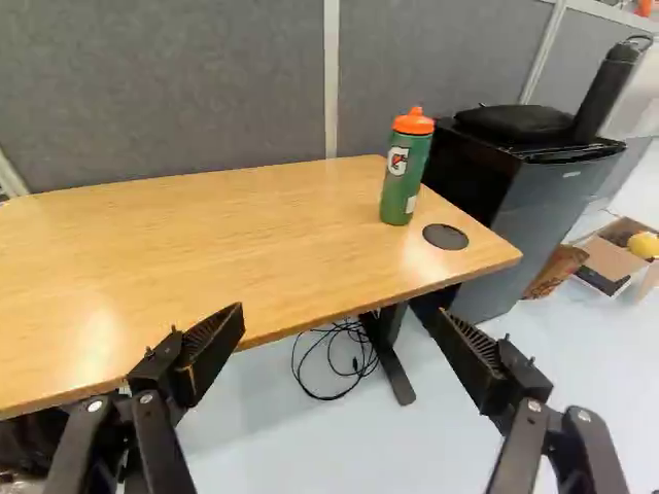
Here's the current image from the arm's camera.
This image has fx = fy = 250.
Question: Please report the distance between the lens and the surface at x=603, y=195. Answer in centimetres.
Answer: 197.4

Question: Say which is more distant from the camera: the surface at x=314, y=205 or the surface at x=408, y=429.
Answer: surface at x=408, y=429

Question: distance camera the surface at x=228, y=183
Answer in centimetres.
Answer: 66.3

Question: What is the distance between the camera and the surface at x=246, y=319? Answer in centimetres.
Answer: 34.1

Question: Given the surface at x=608, y=364 and the surface at x=218, y=75, return the one closer to the camera.
Answer: surface at x=218, y=75

Question: distance the surface at x=228, y=183 and the surface at x=603, y=195
Answer in centimetres.
Answer: 283.8

